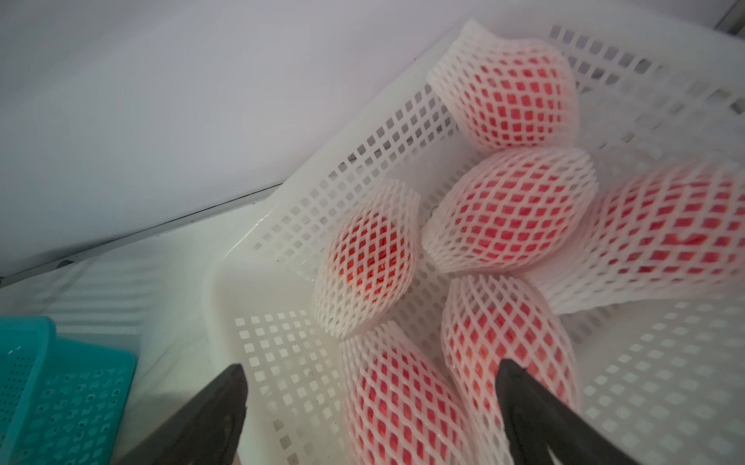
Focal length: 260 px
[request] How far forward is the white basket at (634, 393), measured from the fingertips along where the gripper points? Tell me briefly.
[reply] 4.4 centimetres or so.
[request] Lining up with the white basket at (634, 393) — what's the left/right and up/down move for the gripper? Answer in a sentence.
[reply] Correction is 17.0 centimetres to the right and 7.5 centimetres down.
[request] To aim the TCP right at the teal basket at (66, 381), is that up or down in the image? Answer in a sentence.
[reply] Camera frame says down.
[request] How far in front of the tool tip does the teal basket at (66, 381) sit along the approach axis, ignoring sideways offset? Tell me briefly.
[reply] 9.8 centimetres from the fingertips.
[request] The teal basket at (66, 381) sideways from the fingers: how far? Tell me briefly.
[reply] 29.3 centimetres to the left, more or less.
